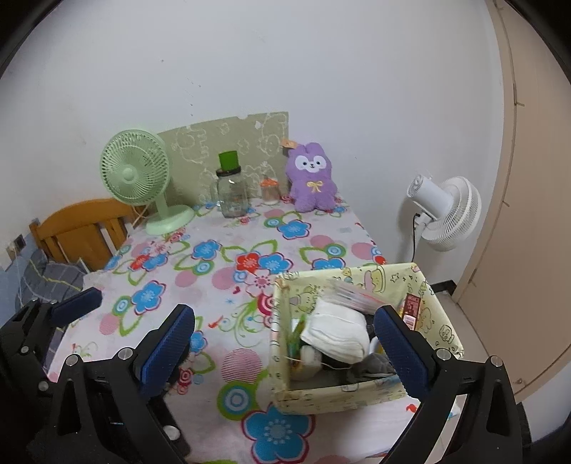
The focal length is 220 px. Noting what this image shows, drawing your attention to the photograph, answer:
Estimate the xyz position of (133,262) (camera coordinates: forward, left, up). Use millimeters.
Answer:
(471, 389, -47)

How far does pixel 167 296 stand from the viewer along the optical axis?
0.376 m

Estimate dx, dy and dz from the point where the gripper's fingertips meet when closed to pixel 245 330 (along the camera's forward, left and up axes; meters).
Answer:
(0.184, 0.059, -0.094)

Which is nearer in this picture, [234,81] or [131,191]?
[131,191]

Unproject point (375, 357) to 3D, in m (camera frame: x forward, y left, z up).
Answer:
(0.197, -0.098, -0.120)

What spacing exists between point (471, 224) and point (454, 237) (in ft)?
0.248

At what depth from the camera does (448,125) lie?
58.9cm

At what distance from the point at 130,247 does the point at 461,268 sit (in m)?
1.661

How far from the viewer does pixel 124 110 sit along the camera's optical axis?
497 mm

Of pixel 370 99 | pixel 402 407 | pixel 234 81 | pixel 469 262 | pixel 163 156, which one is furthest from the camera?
pixel 469 262

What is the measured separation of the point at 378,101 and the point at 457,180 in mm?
389

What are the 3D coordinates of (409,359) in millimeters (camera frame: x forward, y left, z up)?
(70, -51, -47)

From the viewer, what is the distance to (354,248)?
18.28 inches

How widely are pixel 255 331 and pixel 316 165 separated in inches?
18.82

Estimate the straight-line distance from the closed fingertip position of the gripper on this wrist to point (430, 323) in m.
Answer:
0.197

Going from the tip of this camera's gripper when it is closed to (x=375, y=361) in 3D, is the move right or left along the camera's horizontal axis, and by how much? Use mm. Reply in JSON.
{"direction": "right", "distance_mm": 96}

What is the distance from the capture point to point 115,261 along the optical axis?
478mm

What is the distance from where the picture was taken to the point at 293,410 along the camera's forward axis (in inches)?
6.36

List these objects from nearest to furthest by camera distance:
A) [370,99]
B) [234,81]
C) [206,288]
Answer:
[206,288], [234,81], [370,99]

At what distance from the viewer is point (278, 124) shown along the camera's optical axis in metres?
0.608

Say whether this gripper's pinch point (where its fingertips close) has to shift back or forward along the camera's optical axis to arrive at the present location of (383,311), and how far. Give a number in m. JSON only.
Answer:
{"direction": "back", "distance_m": 0.027}

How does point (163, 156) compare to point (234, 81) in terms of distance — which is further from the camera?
point (234, 81)

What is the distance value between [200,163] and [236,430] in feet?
2.332

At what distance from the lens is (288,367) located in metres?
0.207

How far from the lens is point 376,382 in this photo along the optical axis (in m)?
0.144

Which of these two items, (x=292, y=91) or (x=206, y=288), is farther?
(x=292, y=91)

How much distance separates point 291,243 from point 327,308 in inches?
10.29
